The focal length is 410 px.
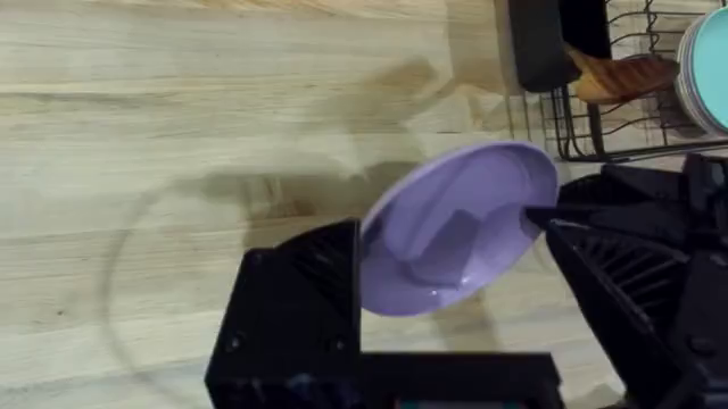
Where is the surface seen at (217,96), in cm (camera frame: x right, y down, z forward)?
(-15.3, -12.1, 44.5)

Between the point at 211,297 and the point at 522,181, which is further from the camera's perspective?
the point at 211,297

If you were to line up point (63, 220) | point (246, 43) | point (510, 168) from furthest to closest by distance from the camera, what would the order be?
point (246, 43), point (63, 220), point (510, 168)

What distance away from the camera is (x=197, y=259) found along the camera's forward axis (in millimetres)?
434

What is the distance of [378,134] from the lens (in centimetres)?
49.1

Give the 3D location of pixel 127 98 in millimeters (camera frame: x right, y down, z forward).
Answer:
(-238, -113, 423)

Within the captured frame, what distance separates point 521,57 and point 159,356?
51.7 cm

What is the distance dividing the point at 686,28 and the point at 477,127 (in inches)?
15.40

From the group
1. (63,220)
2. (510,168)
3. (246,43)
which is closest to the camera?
(510,168)

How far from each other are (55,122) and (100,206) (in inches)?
3.62

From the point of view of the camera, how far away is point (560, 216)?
12.18 inches

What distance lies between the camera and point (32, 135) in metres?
0.400

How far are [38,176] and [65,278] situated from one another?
0.102 metres

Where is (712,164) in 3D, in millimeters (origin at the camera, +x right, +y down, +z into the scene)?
(247, -31, 290)

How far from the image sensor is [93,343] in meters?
0.406

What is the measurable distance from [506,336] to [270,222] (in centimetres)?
33.0

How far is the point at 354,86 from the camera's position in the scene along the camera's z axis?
19.11 inches

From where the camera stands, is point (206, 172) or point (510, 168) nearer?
point (510, 168)

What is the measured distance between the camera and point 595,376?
56.2cm

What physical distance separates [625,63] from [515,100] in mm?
189

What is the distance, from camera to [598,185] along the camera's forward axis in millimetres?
347

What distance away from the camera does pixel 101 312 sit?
408 millimetres

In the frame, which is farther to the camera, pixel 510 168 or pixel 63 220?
pixel 63 220
